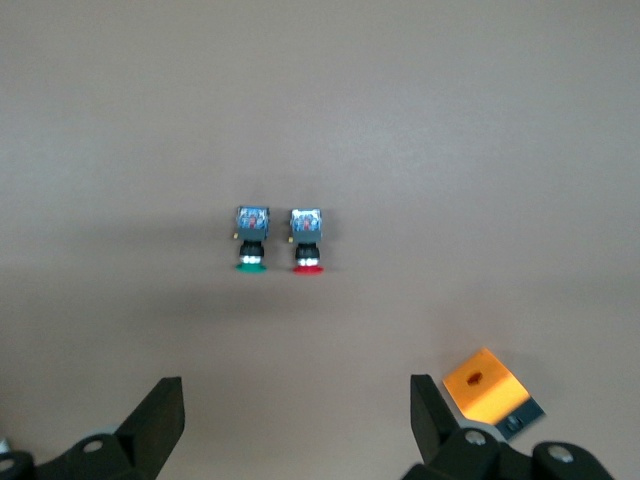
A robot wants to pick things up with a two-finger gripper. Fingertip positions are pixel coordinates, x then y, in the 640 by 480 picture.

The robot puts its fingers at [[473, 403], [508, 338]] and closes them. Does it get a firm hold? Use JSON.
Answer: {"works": false, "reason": "finger_hits_object"}

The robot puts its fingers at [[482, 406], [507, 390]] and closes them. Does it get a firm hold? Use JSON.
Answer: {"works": false, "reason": "too_narrow"}

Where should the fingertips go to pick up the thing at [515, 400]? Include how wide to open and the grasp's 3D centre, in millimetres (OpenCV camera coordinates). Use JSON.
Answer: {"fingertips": [[464, 420], [525, 377]], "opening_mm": 90, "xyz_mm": [206, 188, 459]}

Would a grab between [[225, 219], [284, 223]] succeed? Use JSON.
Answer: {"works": true}

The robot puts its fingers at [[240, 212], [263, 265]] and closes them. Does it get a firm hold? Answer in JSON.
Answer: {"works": false, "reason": "too_narrow"}

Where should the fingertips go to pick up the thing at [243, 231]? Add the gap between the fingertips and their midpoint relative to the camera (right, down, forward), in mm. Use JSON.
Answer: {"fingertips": [[229, 235], [276, 239]], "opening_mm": 57, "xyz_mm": [-84, -5, 468]}

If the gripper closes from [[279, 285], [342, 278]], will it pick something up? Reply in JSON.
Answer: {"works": false, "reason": "misses"}

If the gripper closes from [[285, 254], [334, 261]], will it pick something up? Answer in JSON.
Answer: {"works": true}

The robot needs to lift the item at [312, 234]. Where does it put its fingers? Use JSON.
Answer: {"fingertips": [[285, 241], [329, 239]]}

